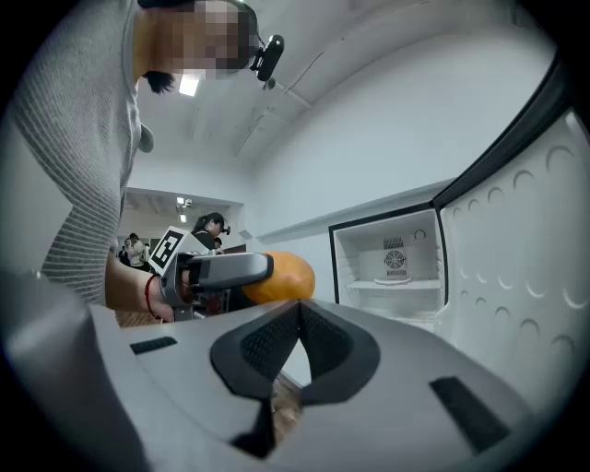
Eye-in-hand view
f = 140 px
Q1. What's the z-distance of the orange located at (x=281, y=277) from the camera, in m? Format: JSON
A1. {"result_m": 0.13}

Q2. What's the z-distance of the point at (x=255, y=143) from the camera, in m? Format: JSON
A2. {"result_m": 2.47}

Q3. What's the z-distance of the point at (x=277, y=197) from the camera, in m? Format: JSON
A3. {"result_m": 2.12}

